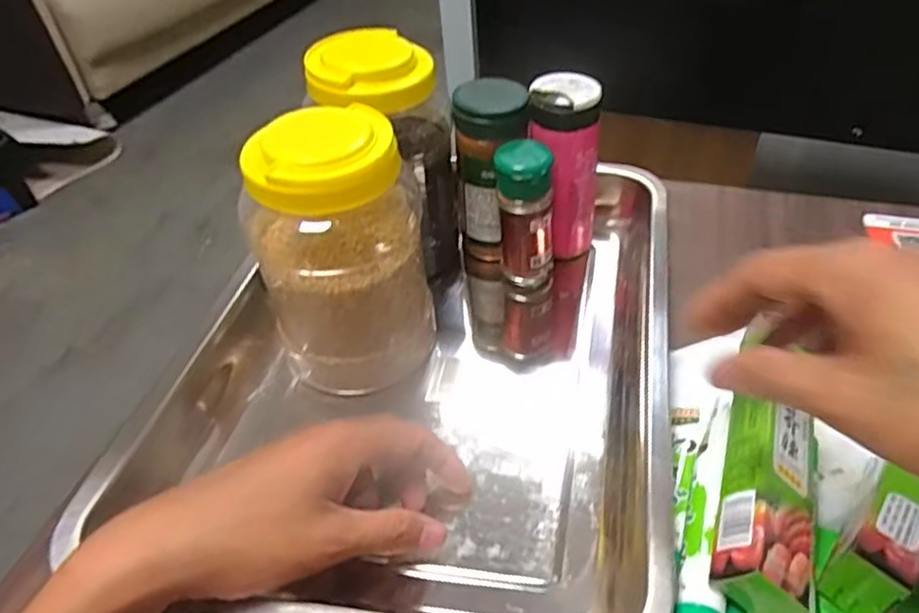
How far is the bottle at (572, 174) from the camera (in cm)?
49.1
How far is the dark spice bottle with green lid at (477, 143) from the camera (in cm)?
49.3
